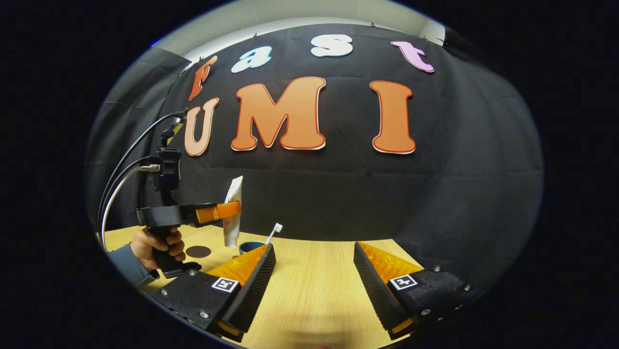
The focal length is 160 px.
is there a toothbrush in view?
Yes, there's a toothbrush in view.

Which of these two is further from the camera: the spot at x=365, y=89, the dark round coaster at pixel x=198, y=251? Format: JSON
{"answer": "spot at x=365, y=89"}

For this image, determine the depth of the spot at x=428, y=173. Measure in inches. Format: JSON
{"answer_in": 17.8}

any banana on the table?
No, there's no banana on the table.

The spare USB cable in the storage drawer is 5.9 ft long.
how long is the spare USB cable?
The spare USB cable is 5.9 ft long.

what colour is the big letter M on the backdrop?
The letter M is orange.

